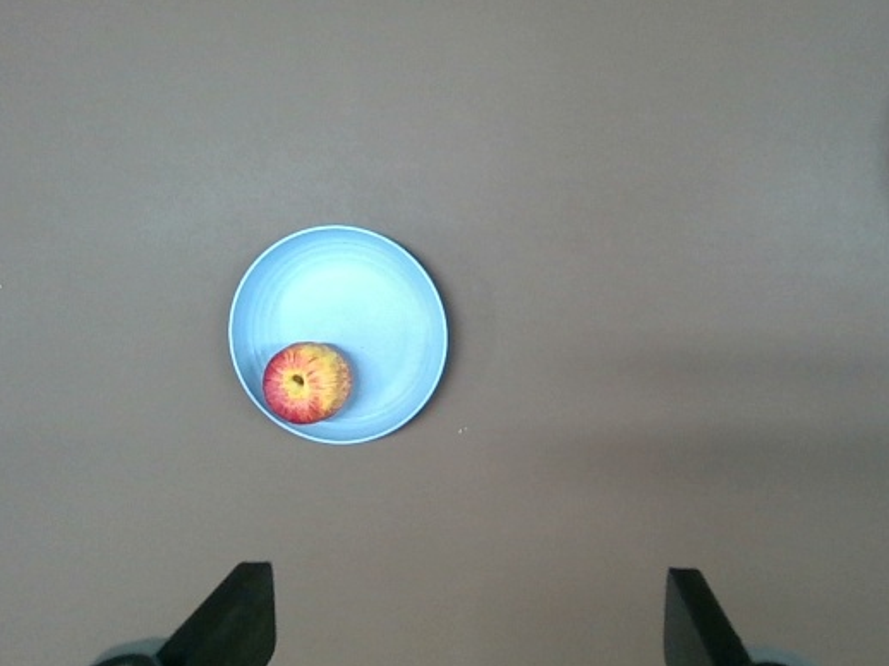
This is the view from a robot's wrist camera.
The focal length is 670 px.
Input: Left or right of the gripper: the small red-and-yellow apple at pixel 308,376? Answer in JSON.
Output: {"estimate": "left"}
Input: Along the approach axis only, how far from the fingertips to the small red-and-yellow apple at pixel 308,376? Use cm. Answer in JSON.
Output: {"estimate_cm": 41.0}
